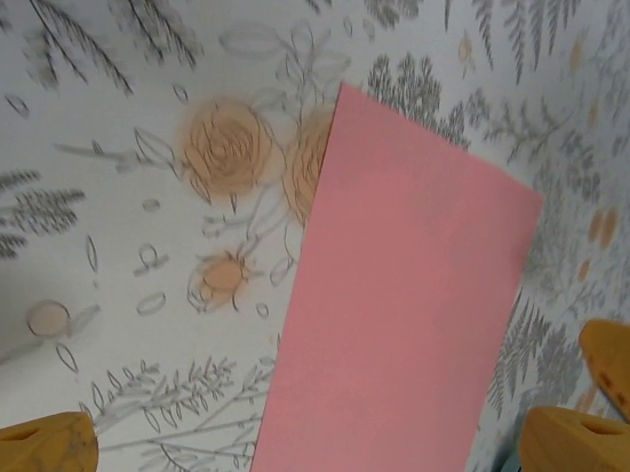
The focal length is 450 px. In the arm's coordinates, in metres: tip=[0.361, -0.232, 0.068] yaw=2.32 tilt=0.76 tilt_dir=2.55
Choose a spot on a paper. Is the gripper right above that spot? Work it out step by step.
Paper: pixel (395, 333)
Spot straight below the gripper: (179, 345)
Gap right in the image ≈ 0.106 m
Gap up in the image ≈ -0.030 m, after correcting for the viewing angle (in raw pixels, the point is above the landing spot)
Image right, in the arm's axes = (cos(yaw), sin(yaw)) = (cos(2.32), sin(2.32)) = (-0.681, 0.732)
Image up, in the arm's axes = (-sin(yaw), cos(yaw)) = (-0.732, -0.681)
Move = gap right × image right + gap up × image up = 0.106 × (-0.681, 0.732) + (-0.030) × (-0.732, -0.681) = (-0.050, 0.098) m
Target = tip + move = (0.361, -0.232) + (-0.050, 0.098) = (0.311, -0.134) m
Length of the move = √((-0.050)² + 0.098²) = 0.110 m
Lined up (within 0.02 m)? 0.110 ≥ 0.02, so no
